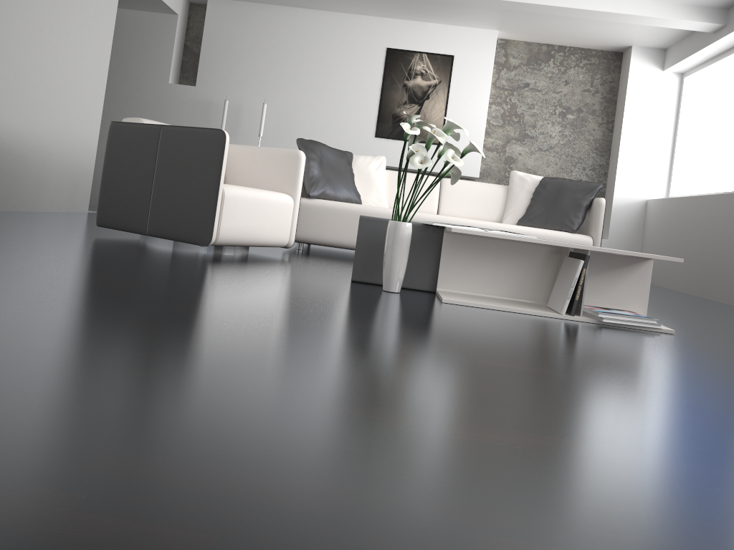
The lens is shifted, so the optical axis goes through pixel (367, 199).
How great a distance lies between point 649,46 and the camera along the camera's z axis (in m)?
6.77

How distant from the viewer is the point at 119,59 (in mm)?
7152

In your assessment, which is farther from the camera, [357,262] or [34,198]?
[34,198]

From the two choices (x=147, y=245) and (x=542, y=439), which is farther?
(x=147, y=245)

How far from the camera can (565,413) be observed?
1.21m

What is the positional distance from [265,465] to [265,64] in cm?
660

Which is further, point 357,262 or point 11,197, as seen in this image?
point 11,197

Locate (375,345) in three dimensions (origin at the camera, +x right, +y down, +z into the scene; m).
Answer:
(0.02, 0.37, 1.60)

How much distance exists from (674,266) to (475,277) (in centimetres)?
379

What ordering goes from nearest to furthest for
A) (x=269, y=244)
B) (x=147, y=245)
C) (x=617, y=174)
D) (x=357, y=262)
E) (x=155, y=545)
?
1. (x=155, y=545)
2. (x=357, y=262)
3. (x=147, y=245)
4. (x=269, y=244)
5. (x=617, y=174)

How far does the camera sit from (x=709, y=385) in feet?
5.43

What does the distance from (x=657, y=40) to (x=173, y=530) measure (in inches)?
276

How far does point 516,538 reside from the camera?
688 millimetres

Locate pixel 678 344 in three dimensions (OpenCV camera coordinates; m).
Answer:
(1.15, 0.54, 2.33)

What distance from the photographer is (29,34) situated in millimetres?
4502

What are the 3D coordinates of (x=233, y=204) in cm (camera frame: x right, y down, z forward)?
(-70, 3, 333)

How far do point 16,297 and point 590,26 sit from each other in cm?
608

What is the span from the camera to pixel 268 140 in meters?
7.02

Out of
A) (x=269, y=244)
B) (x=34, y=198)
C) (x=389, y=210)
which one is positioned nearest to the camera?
(x=269, y=244)

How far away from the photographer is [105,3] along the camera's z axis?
5489 mm

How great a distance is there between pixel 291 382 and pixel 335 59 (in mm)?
6141

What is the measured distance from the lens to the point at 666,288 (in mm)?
5956

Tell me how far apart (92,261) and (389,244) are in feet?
3.95
